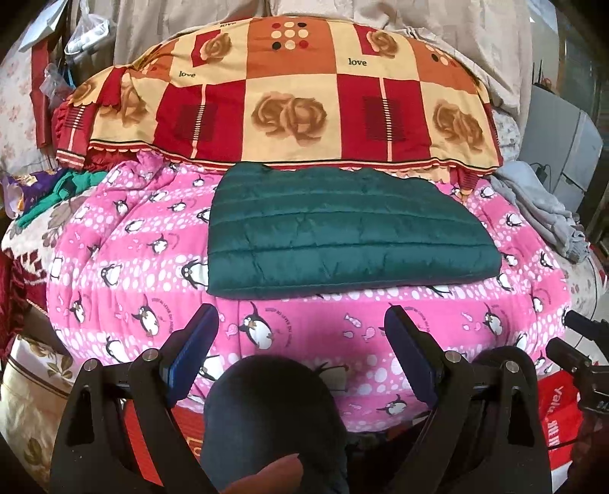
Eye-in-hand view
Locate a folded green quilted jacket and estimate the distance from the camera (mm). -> 342,227, 271 mm
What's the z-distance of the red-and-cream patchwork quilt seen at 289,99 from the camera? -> The red-and-cream patchwork quilt seen at 289,99 lies at roughly 555 mm from the camera.
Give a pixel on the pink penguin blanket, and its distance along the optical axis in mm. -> 152,243, 362 mm
